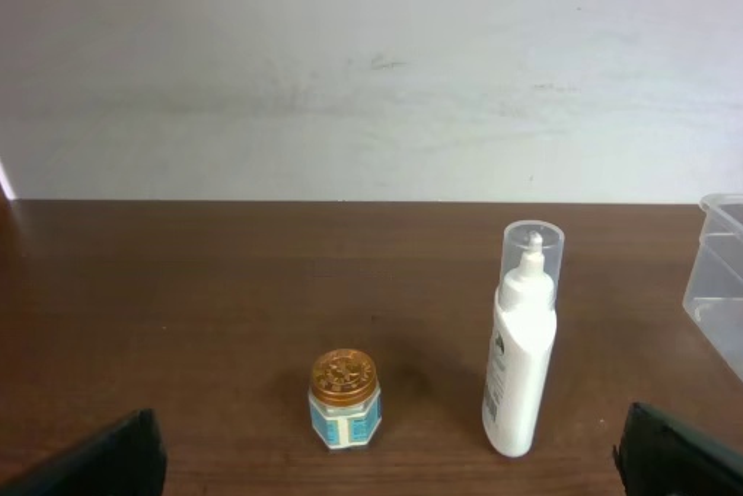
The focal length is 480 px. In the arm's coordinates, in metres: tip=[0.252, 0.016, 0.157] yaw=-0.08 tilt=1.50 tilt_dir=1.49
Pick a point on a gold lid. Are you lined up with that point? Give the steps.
Gold lid: pixel (344, 381)
Spot straight below the gripper: below the image
Offset right in the image ≈ -0.029 m
Offset up in the image ≈ 0.137 m
Image right, in the arm's axes = (cos(yaw), sin(yaw)) = (cos(-0.08), sin(-0.08)) = (0.997, -0.080)
Image up, in the arm's axes = (-sin(yaw), cos(yaw)) = (0.080, 0.997)
Move = offset right * image right + offset up * image up = -0.029 * (0.997, -0.080) + 0.137 * (0.080, 0.997) = (-0.018, 0.139) m
Goal = tip + move = (0.252, 0.016) + (-0.018, 0.139) = (0.234, 0.155) m
Length of the move = sqrt((-0.018)^2 + 0.139^2) = 0.140 m
Lined up (within 0.02 m)? 0.140 >= 0.02, so no
